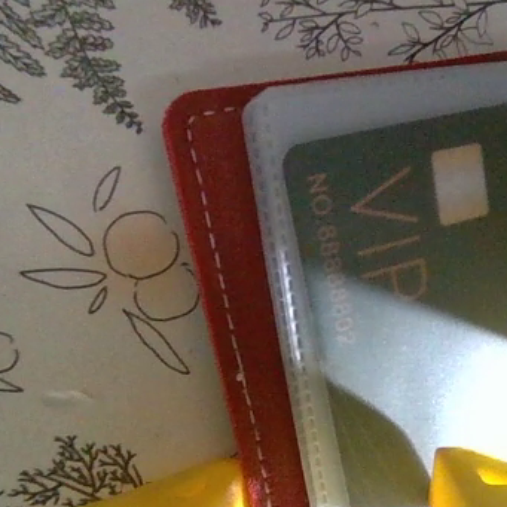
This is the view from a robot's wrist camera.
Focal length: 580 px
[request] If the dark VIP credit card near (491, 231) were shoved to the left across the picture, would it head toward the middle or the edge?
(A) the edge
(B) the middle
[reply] (B)
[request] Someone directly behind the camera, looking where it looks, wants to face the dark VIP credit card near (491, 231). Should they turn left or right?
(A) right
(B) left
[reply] (A)
